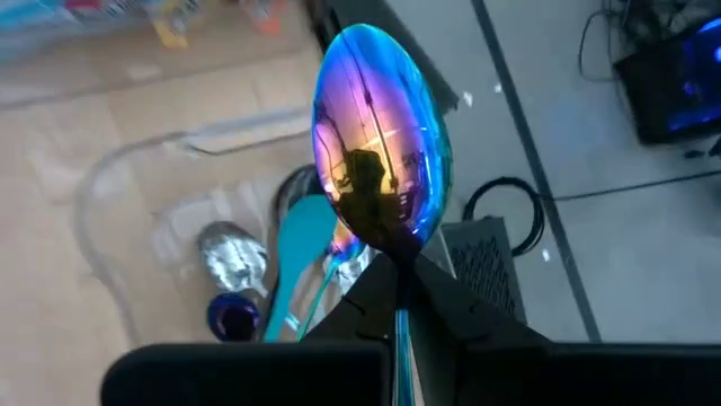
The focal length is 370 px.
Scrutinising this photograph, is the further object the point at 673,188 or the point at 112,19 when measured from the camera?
the point at 673,188

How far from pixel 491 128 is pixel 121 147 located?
1.44 m

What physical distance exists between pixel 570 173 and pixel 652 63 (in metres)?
0.72

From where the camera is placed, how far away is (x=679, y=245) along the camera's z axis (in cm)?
182.8

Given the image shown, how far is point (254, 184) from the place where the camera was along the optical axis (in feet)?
0.88

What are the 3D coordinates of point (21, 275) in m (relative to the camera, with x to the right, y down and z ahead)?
(-0.199, 0.041, 0.210)

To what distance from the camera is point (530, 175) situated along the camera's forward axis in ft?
4.98

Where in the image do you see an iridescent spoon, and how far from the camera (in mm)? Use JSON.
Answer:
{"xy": [377, 134], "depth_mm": 84}

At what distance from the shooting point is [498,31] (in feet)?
5.09

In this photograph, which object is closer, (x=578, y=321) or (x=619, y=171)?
(x=578, y=321)

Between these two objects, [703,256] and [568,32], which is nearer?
[568,32]

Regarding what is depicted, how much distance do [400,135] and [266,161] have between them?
0.21 meters

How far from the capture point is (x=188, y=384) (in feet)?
0.12

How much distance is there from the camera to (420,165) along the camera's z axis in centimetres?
8.6

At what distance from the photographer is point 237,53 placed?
274 mm

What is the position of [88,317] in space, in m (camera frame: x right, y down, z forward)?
(-0.168, 0.069, 0.220)

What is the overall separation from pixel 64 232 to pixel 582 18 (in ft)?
7.28

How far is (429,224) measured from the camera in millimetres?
92
